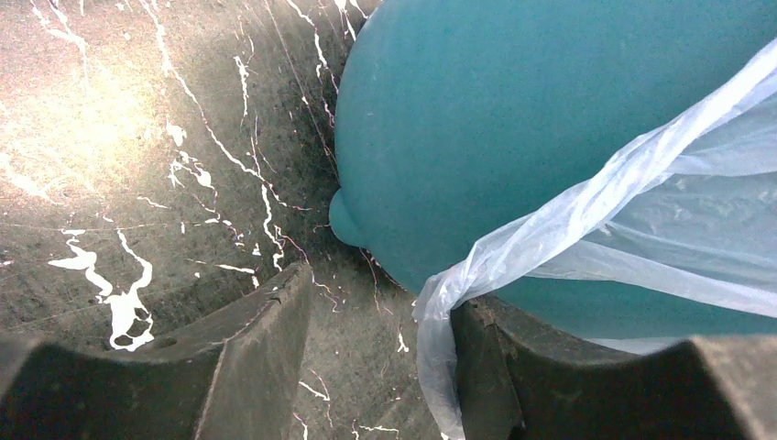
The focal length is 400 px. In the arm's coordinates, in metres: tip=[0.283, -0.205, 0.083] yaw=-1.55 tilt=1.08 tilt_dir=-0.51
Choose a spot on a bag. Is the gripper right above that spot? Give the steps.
Bag: pixel (550, 230)
Going straight down, the gripper lands at: (375, 270)
Gap right in the image ~ -0.001 m
Gap up in the image ~ 0.017 m
Image right, in the arm's axes = (cos(yaw), sin(yaw)) = (cos(-1.55), sin(-1.55)) = (0.021, -1.000)
Image up, in the arm's axes = (-sin(yaw), cos(yaw)) = (1.000, 0.021)
Move = gap right * image right + gap up * image up = -0.001 * (0.021, -1.000) + 0.017 * (1.000, 0.021) = (0.017, 0.001) m
Goal = tip + move = (0.283, -0.205) + (0.017, 0.001) = (0.300, -0.204) m
Length of the move = sqrt(0.017**2 + 0.001**2) = 0.017 m
Lined up (within 0.02 m)? 0.017 < 0.02, so yes
